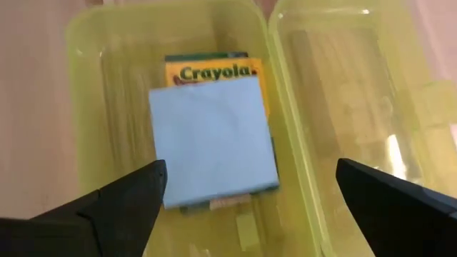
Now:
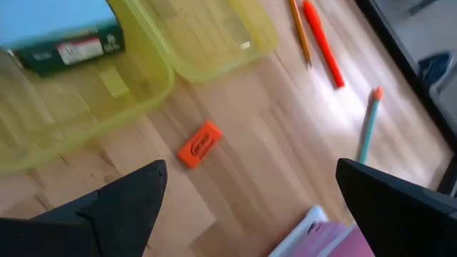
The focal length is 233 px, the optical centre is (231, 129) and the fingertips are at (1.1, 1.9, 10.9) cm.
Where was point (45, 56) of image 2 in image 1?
[196, 207]
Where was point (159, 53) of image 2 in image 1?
[311, 226]
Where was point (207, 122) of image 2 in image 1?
out of view
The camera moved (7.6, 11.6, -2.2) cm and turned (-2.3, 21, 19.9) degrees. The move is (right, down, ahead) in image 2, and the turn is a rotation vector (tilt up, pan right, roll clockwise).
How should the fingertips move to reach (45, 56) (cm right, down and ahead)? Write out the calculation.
Same point in image 1: (196, 207)
Lens distortion: small
With the camera's turn undone = (196, 207) rotated by (2.3, -21, -19.9) degrees = (134, 228)
Parallax in y = 228 − 56 = 172 px
Pixels from centre = 228 − 129 = 99 px
Depth = (focal length × move down − pixels from centre × move ahead) / parallax = (233 × 11.6 − 99 × (-2.2)) / 172 = (2702.8 − (-217.8)) / 172 = 2920.6 / 172 = 17.0 cm
Right of the camera ≈ -13.8 cm
Down from the camera ≈ -5.4 cm
Offset = (right, down, depth) − fingertips = (-13.8, -5.4, 17.0) − (1.1, 1.9, 10.9) = (-14.9, -7.3, 6.1) cm
Between the fingers? no
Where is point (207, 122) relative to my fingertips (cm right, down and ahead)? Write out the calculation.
Same point in image 1: out of view, so can't triangulate
Estimated depth ≈ 22.8 cm
Right of the camera = (x − centre x) × depth / focal length = (207 − 231) × 22.8 / 233 = -2.3 cm
Down from the camera = (y − centre y) × depth / focal length = (122 − 129) × 22.8 / 233 = -0.7 cm
Offset = (right, down, depth) − fingertips = (-2.3, -0.7, 22.8) − (1.1, 1.9, 10.9) = (-3.4, -2.6, 11.9) cm
Between the fingers? no
